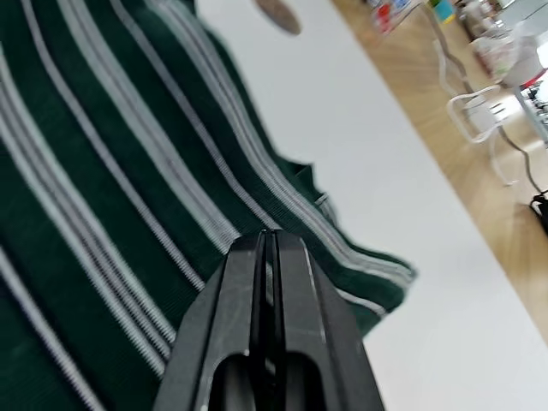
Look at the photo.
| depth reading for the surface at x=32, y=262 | 71 mm |
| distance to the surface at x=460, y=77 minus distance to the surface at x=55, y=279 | 467 mm |
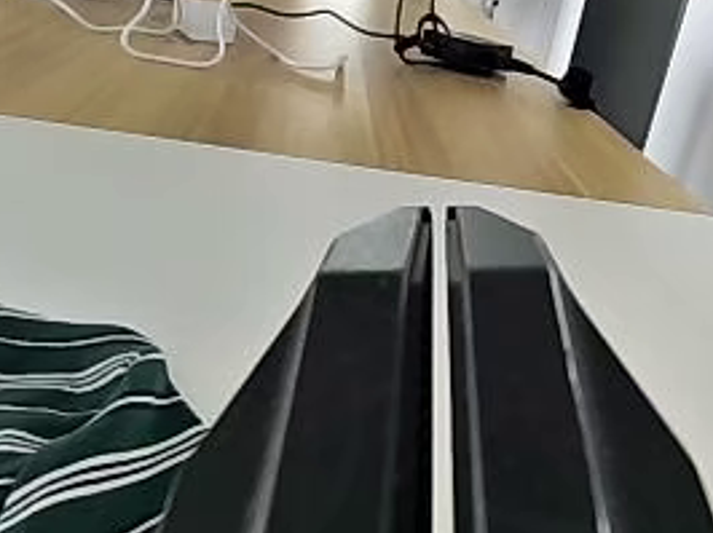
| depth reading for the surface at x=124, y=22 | 735 mm |
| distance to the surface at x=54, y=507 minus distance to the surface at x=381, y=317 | 149 mm |
